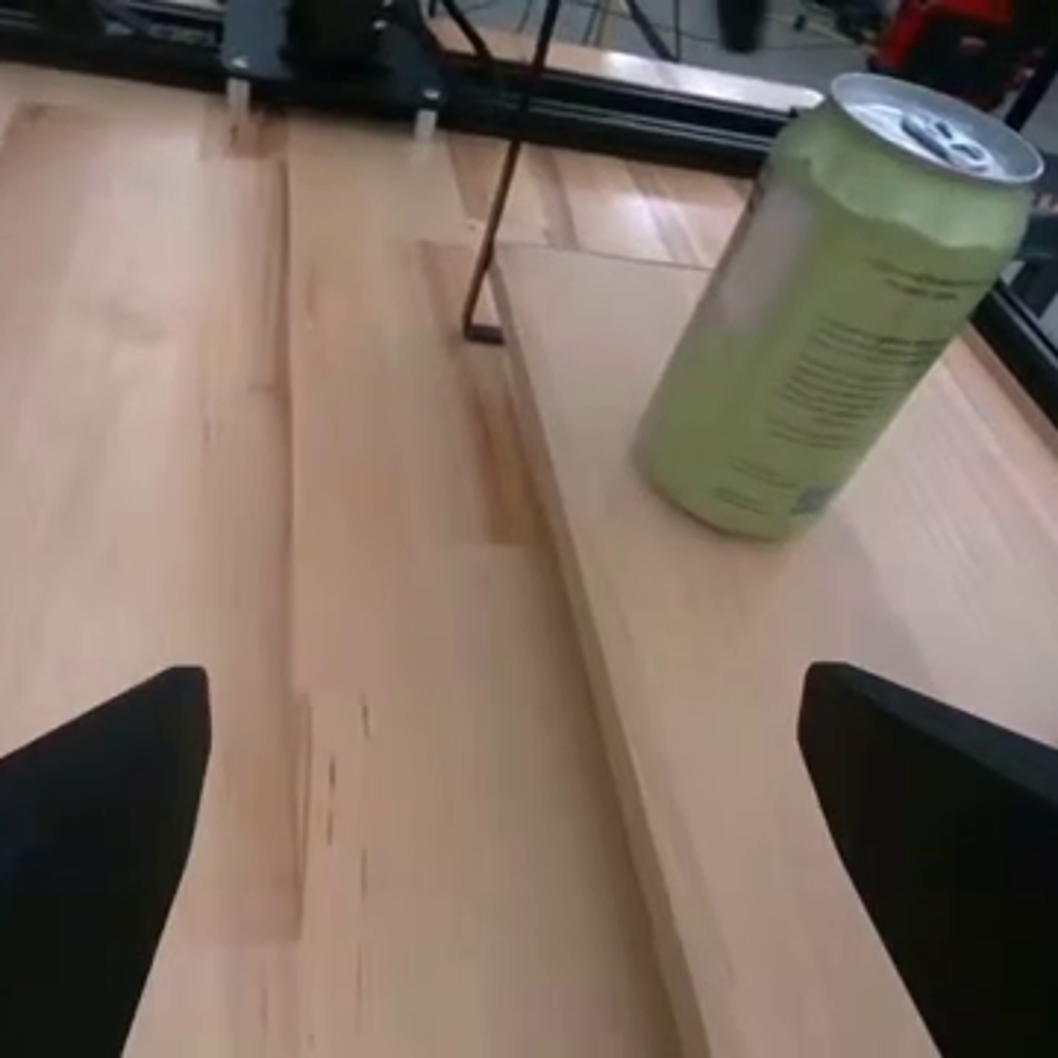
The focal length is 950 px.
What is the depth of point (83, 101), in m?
0.501
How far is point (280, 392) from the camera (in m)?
0.373
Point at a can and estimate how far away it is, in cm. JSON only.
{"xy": [883, 221], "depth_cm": 21.9}
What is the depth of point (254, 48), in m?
0.532
